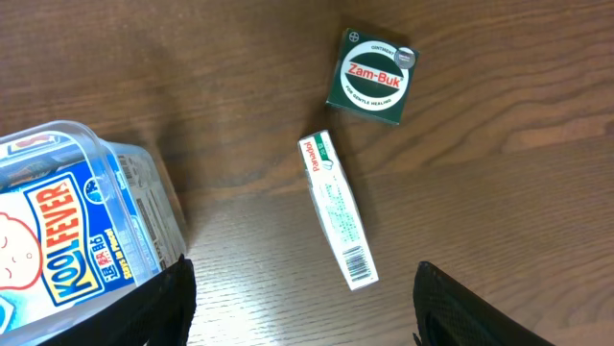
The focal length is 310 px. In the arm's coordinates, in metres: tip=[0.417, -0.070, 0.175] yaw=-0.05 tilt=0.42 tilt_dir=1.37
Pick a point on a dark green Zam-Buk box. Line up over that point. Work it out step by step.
Dark green Zam-Buk box: at (376, 63)
Spot straight below the gripper: (290, 207)
Offset right in the image ≈ 0.067 m
Offset up in the image ≈ 0.120 m
Image right, in the arm's axes = (cos(yaw), sin(yaw)) = (cos(-0.05), sin(-0.05)) = (0.999, -0.050)
Image up, in the arm's axes = (-sin(yaw), cos(yaw)) = (0.050, 0.999)
Move = offset right · image right + offset up · image up = 0.067 · (0.999, -0.050) + 0.120 · (0.050, 0.999) = (0.073, 0.117) m
Goal = tip + move = (0.417, -0.070) + (0.073, 0.117) = (0.490, 0.047) m
Length of the move = √(0.073² + 0.117²) = 0.138 m
Lined up before moving (within 0.02 m)? 0.138 ≥ 0.02, so no
